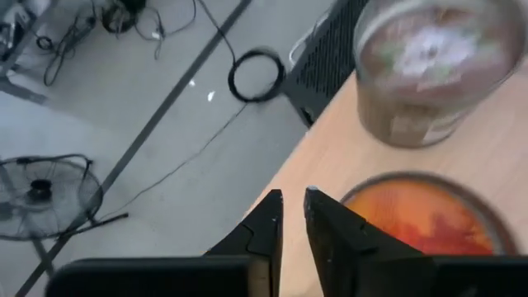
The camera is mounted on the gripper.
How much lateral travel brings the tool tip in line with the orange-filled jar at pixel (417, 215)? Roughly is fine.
Right: 0.09 m
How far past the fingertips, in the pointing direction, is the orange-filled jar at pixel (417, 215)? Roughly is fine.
~0.06 m
